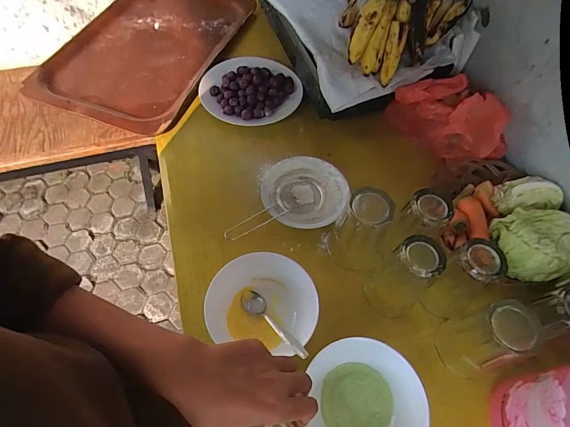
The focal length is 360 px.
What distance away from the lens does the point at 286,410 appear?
0.999ft

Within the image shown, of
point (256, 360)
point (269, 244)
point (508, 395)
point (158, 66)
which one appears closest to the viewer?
point (256, 360)

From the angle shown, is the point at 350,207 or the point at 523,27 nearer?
the point at 350,207

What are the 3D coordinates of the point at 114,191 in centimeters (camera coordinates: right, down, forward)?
(-72.6, -9.3, 153.1)

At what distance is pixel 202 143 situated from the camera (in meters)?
0.666

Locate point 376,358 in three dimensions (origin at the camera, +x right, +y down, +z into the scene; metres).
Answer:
(0.111, 0.176, 0.435)

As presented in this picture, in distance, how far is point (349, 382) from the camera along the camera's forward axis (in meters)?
0.460

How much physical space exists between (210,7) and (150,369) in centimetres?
85.7

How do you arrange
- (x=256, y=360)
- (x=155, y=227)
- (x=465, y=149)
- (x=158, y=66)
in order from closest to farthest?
(x=256, y=360)
(x=465, y=149)
(x=158, y=66)
(x=155, y=227)

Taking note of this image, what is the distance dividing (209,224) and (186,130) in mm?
206

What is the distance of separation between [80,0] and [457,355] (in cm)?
135.6

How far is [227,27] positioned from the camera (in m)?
0.846

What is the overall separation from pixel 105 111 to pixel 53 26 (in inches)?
28.52

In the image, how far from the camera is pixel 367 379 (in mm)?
463

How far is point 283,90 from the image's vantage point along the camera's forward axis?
71.2 centimetres

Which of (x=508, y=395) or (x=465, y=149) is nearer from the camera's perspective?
(x=508, y=395)

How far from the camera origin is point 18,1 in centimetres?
106.6

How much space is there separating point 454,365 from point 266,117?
0.511 metres

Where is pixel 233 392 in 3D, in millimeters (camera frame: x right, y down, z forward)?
(-42, 146, 293)

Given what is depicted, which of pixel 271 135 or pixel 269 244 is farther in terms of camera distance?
pixel 271 135

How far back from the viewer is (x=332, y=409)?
0.445m

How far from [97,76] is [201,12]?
302 mm

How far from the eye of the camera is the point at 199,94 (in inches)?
28.17
